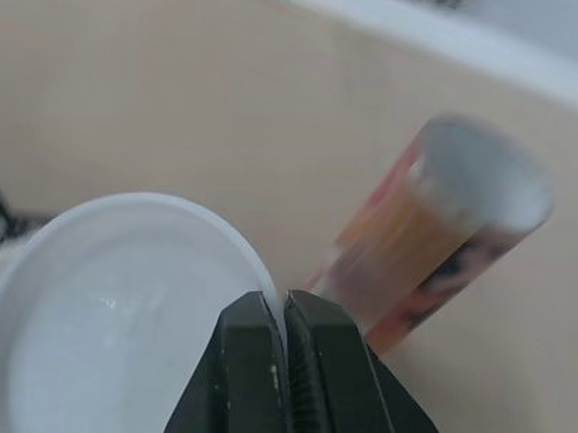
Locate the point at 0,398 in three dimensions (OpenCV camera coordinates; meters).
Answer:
(-0.064, 0.040, 0.114)

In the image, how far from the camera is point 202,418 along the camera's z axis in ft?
0.214

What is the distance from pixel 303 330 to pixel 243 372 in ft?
0.045

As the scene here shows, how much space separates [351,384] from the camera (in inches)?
2.71

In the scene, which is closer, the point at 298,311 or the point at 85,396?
the point at 298,311

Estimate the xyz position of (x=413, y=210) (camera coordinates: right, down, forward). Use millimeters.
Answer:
(54, -2, 252)

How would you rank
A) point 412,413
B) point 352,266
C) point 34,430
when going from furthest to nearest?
point 352,266
point 34,430
point 412,413

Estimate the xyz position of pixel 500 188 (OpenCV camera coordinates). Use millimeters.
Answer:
(93, -12, 257)

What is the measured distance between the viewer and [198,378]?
0.072 m

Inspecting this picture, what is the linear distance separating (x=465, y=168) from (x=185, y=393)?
0.210 m

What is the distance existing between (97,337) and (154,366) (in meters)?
0.015

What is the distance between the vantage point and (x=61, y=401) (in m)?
0.116

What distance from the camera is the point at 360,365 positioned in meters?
0.072

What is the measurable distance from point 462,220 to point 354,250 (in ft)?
0.222

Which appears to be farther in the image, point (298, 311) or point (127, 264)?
point (127, 264)

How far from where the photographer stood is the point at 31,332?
0.121 meters

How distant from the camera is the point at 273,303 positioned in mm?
99

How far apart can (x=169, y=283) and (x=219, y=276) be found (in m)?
0.012

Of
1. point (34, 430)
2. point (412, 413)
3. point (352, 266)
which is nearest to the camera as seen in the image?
point (412, 413)

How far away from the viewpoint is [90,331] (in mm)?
120

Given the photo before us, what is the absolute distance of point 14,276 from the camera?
0.123 m
